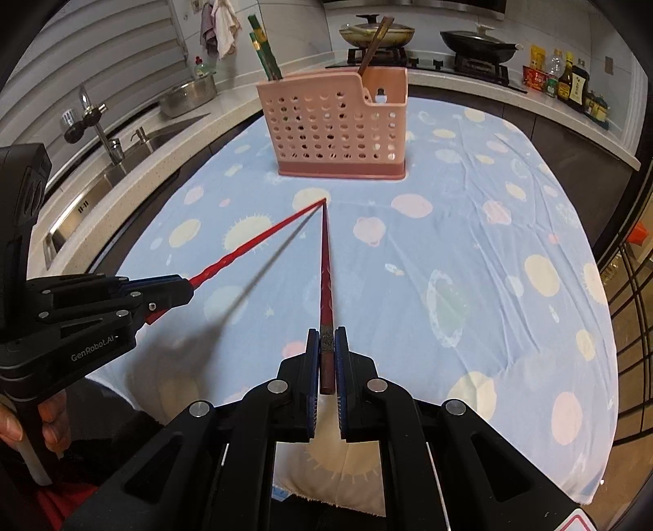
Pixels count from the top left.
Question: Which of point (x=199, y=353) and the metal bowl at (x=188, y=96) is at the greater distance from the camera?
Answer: metal bowl at (x=188, y=96)

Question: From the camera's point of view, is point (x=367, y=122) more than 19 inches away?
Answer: No.

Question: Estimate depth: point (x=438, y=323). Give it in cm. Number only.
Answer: 18.9

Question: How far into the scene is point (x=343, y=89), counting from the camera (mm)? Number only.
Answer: 225

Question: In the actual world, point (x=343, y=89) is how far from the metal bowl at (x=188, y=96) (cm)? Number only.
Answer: 80.7

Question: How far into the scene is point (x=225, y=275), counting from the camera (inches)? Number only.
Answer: 9.9

